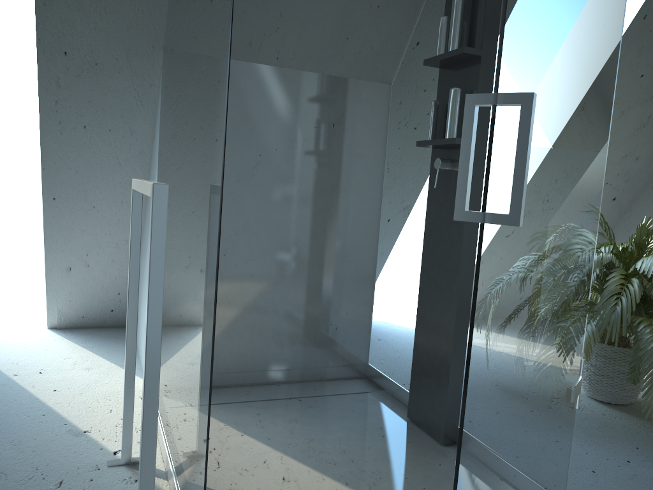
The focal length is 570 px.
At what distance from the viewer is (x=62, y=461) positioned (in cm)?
170

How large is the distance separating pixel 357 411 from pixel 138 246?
45.0 inches

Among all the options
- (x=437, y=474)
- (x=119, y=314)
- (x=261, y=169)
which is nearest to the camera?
(x=437, y=474)

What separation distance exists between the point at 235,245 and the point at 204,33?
1.17 metres

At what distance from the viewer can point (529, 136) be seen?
634mm

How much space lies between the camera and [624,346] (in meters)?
2.57

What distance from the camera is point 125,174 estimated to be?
8.32 ft

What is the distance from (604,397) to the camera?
2551 mm

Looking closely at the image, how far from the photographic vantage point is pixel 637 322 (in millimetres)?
2211

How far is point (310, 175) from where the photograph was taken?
8.13ft

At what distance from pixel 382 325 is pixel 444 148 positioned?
902 millimetres

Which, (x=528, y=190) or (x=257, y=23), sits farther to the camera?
(x=257, y=23)

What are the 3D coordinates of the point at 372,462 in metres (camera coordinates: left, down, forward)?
(-0.15, 0.71, 1.86)

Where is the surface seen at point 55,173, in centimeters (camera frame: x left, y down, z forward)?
(117, -31, 244)

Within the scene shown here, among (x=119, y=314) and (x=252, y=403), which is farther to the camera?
(x=119, y=314)

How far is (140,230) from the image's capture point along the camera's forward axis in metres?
1.65

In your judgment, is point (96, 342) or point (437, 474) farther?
point (96, 342)

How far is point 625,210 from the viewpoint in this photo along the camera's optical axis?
12.2 ft

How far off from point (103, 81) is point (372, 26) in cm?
110

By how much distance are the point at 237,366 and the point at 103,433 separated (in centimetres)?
67

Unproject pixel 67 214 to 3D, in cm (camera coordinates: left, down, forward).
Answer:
(119, -14, 260)

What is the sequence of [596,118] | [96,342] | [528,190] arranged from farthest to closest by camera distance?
[96,342] > [596,118] > [528,190]

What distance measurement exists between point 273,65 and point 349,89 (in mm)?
354
